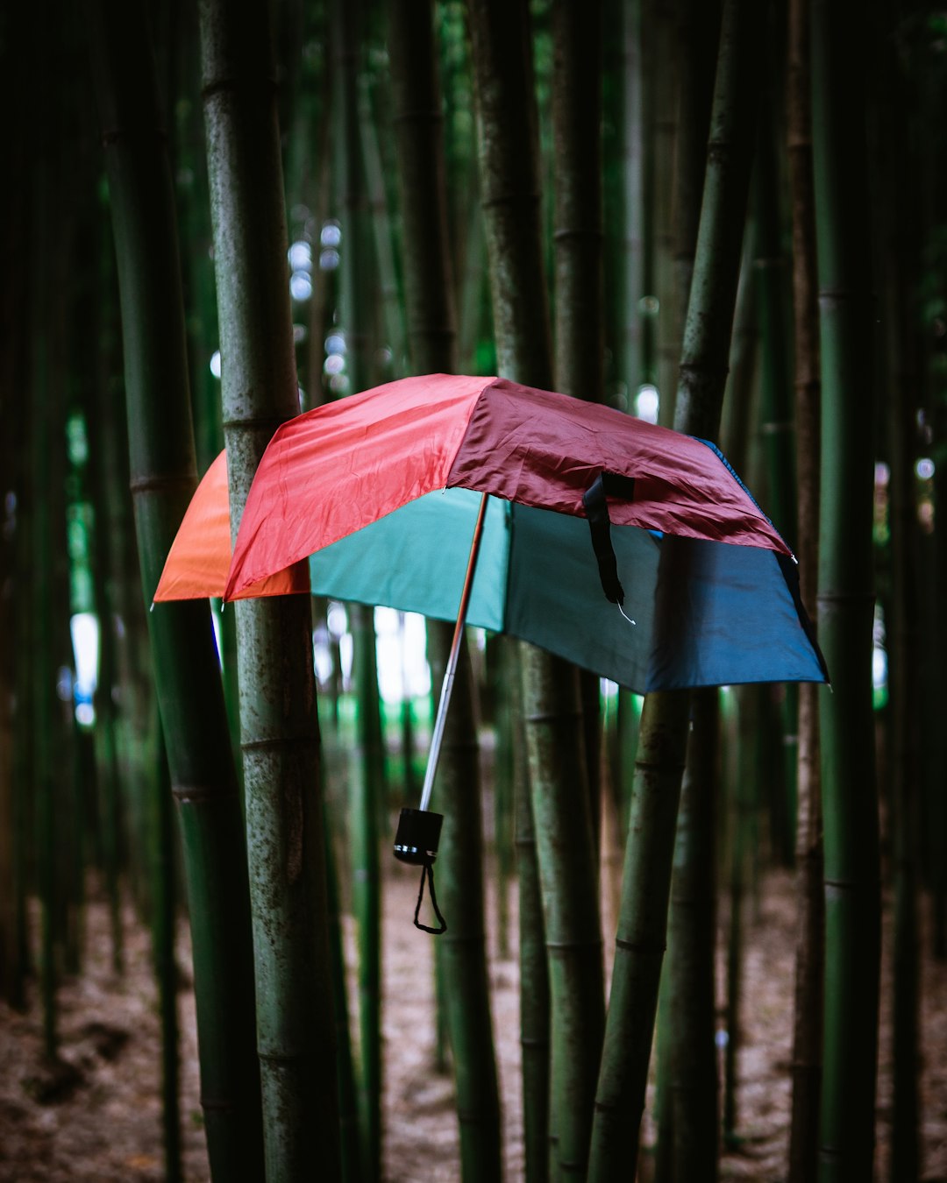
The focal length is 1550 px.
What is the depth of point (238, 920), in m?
2.393
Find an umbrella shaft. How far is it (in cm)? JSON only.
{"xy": [453, 656], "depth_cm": 219.8}
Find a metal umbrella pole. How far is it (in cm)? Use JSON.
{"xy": [423, 820], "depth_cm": 214.3}
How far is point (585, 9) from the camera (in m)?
2.550
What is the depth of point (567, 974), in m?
2.562
